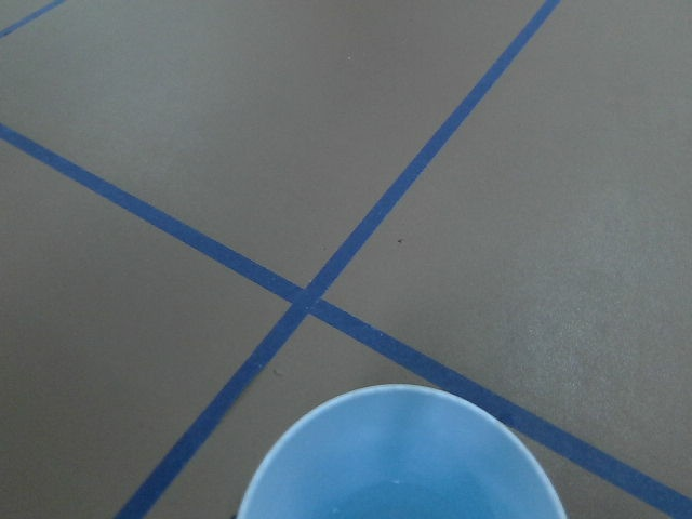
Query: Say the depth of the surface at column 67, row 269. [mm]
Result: Around 274 millimeters.
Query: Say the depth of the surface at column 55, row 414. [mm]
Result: Around 224 millimeters.
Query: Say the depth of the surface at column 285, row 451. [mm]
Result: Around 137 millimeters.
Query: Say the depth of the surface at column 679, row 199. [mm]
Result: Around 272 millimeters.
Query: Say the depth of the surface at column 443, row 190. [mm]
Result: Around 288 millimeters.
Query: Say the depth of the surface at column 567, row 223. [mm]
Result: Around 268 millimeters.
